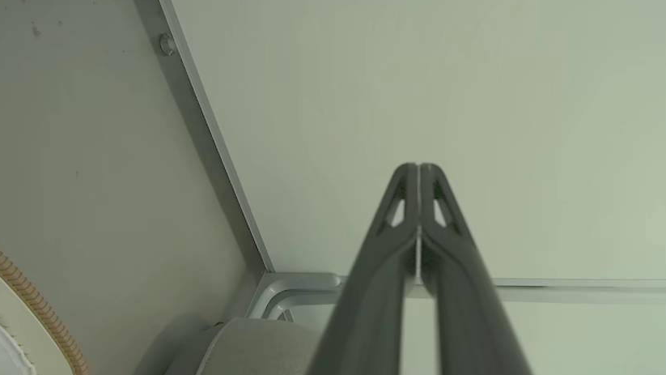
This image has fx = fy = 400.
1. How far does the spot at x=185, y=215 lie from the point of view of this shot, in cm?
80.7 centimetres
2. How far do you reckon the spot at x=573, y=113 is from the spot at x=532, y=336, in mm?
566 millimetres
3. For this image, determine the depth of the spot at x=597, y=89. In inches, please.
20.5 inches
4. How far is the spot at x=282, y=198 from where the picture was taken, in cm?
83.2 centimetres
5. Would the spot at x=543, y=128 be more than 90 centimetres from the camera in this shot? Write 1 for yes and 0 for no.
0
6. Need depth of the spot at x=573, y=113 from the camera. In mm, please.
560 millimetres
